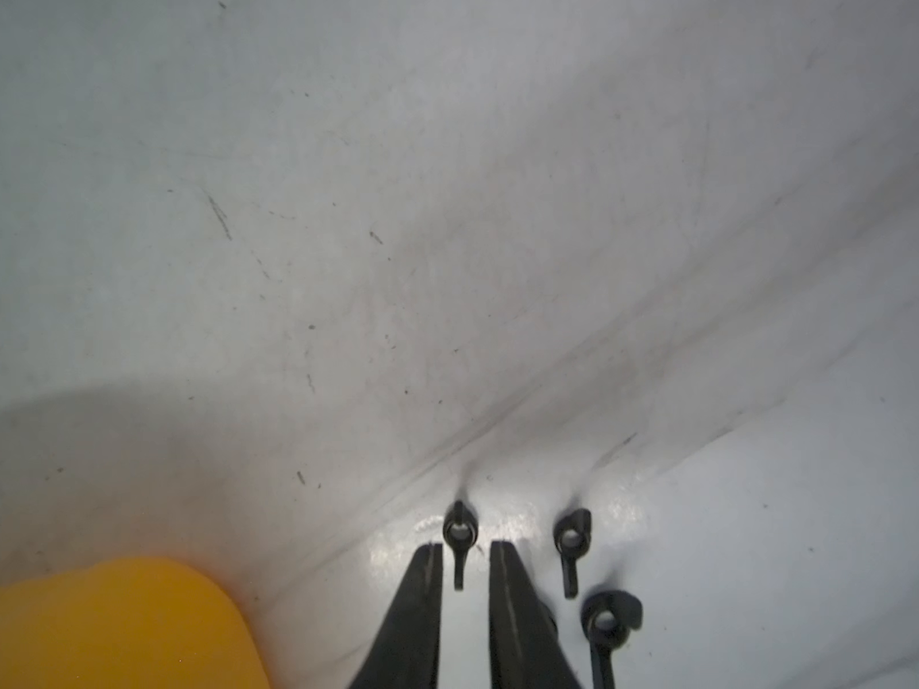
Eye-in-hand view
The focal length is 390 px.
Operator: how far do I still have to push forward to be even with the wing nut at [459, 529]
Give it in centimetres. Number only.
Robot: 2.7
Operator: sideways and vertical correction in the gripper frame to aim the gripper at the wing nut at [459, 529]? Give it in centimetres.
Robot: left 0.4 and down 2.1
